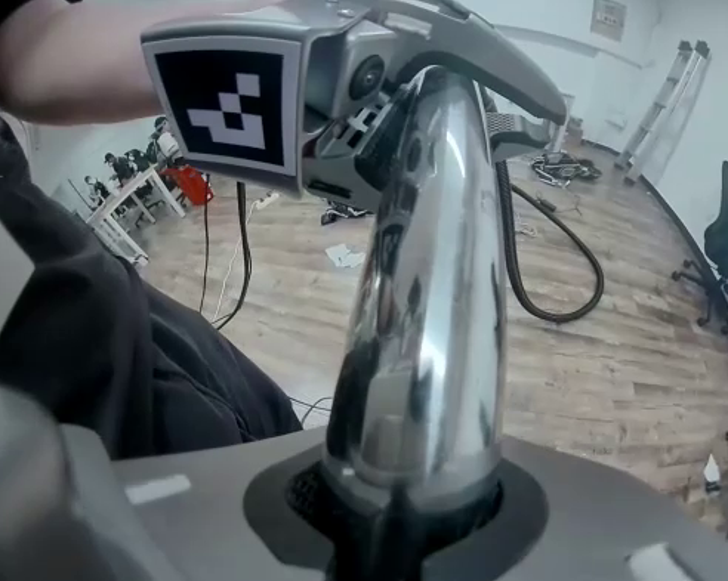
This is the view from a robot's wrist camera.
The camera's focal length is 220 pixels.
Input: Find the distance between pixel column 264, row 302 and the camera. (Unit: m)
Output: 1.26 m.
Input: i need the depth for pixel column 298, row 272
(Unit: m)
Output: 1.35 m.
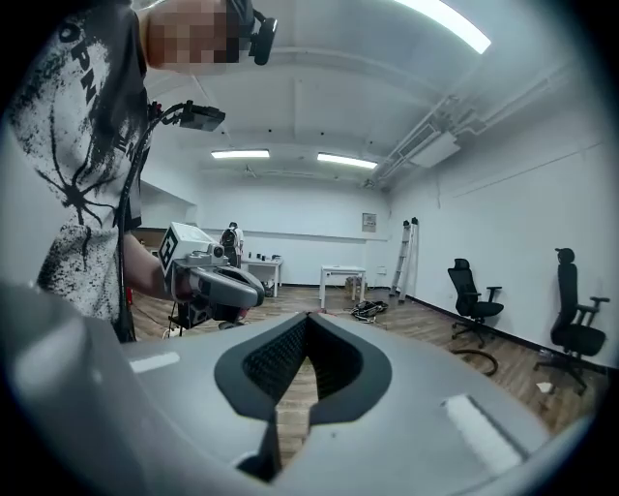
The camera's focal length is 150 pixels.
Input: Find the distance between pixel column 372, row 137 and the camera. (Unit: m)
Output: 2.42 m.
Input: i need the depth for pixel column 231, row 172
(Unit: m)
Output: 3.65 m.
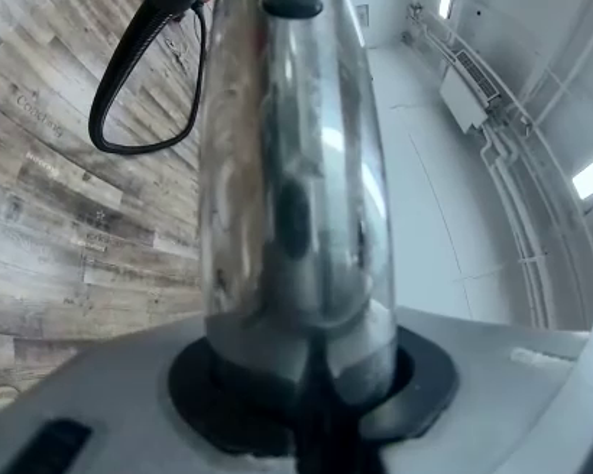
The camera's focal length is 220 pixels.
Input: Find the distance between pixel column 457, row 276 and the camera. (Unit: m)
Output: 2.15 m.
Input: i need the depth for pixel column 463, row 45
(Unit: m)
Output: 1.72 m.
